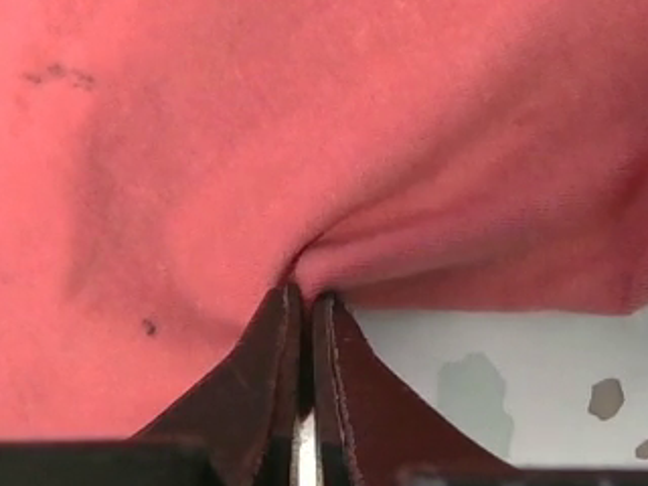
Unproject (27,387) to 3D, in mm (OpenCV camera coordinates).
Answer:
(-64, 31, 171)

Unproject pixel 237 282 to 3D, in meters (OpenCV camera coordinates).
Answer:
(-0.017, 0.008, 0.154)

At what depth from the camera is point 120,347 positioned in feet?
0.539

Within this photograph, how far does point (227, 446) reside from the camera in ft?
0.258

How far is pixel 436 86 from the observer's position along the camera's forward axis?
0.463 ft

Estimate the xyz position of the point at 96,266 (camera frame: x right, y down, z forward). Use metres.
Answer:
(-0.046, 0.005, 0.162)

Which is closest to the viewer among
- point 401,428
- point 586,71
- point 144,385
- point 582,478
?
point 582,478

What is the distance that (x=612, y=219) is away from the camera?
14.3cm

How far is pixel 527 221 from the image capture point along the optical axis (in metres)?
0.144

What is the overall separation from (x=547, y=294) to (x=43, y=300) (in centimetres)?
10.1

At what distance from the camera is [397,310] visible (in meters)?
0.155

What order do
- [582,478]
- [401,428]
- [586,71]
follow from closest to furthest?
1. [582,478]
2. [401,428]
3. [586,71]

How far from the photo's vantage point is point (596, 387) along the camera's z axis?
0.497 ft

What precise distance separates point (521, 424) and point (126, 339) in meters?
0.081

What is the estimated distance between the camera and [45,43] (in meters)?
0.154

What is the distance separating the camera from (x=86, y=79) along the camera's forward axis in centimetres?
15.3

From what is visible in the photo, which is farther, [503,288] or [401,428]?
[503,288]

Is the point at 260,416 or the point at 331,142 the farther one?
the point at 331,142

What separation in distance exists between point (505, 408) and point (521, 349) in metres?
0.012

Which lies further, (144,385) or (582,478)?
(144,385)

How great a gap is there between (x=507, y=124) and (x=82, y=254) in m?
0.087

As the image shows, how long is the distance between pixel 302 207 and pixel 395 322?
29 millimetres

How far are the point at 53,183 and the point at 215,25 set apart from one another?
0.150 ft
